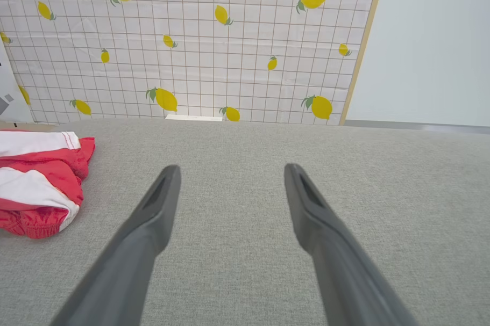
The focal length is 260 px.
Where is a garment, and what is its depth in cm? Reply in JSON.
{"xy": [10, 188], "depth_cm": 24.4}
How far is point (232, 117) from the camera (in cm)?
102.3
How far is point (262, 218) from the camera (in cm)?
28.2
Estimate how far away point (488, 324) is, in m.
0.197
